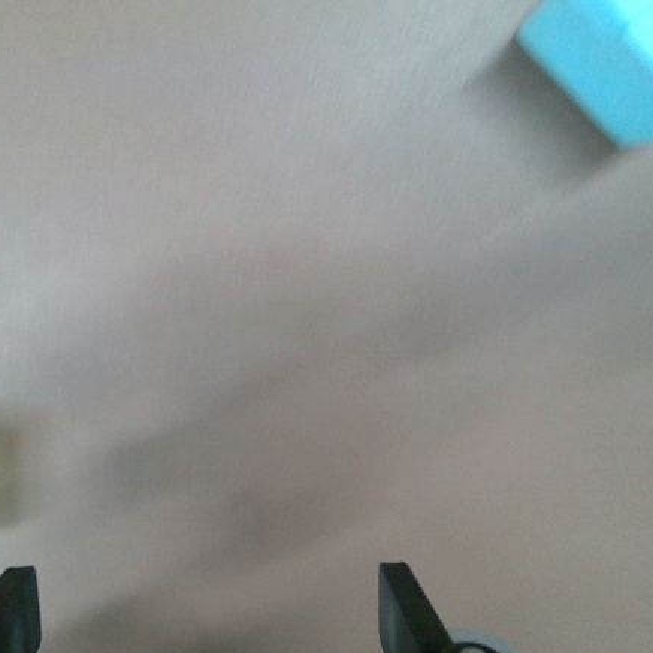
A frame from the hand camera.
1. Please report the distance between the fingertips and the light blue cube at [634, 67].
That's about 19.8 centimeters.
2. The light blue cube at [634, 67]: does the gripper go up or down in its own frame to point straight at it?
The gripper should go up.
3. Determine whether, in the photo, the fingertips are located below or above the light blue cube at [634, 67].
In the photo, the fingertips are below the light blue cube at [634, 67].
